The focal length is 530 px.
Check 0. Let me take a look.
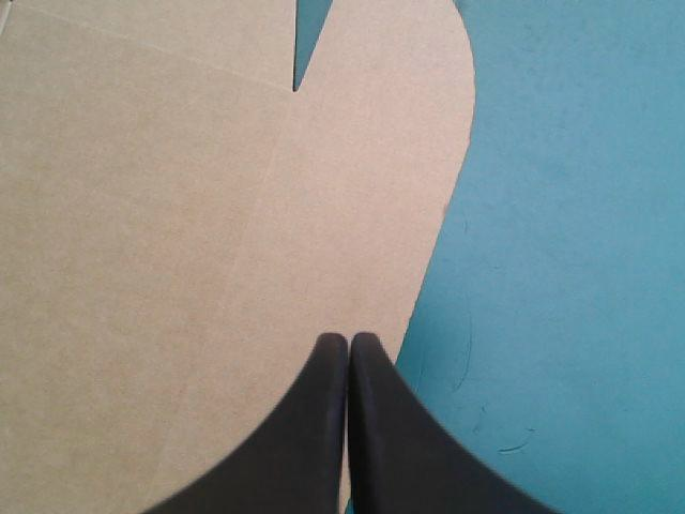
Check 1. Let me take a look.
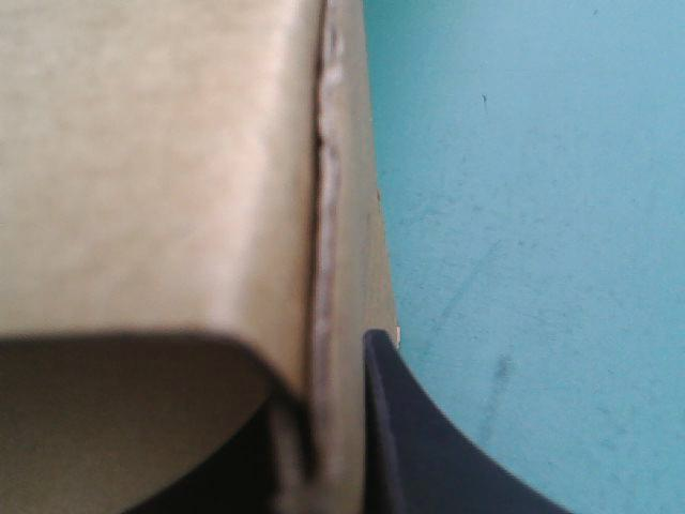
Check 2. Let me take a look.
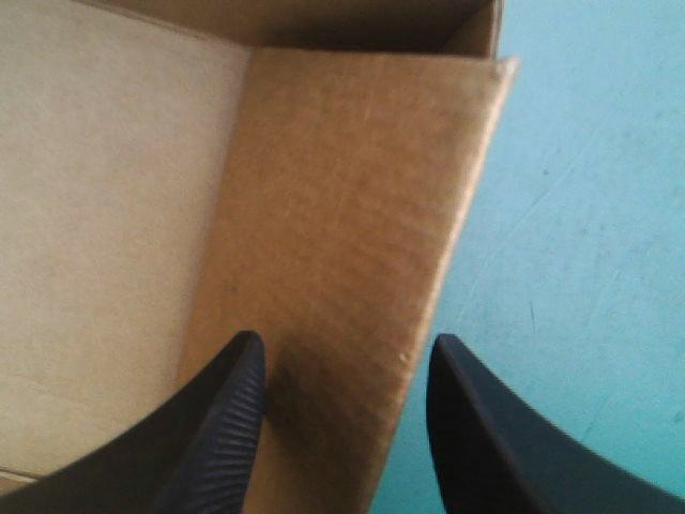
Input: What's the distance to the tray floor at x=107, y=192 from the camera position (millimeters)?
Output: 189mm
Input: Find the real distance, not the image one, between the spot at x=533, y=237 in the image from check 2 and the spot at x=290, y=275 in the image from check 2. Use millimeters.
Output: 108mm
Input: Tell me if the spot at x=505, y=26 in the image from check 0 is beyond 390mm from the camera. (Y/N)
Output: N
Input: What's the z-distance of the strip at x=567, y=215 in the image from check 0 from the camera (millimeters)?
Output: 276mm
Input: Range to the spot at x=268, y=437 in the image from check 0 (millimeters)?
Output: 77mm
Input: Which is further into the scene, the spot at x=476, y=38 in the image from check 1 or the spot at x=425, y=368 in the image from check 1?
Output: the spot at x=476, y=38 in the image from check 1
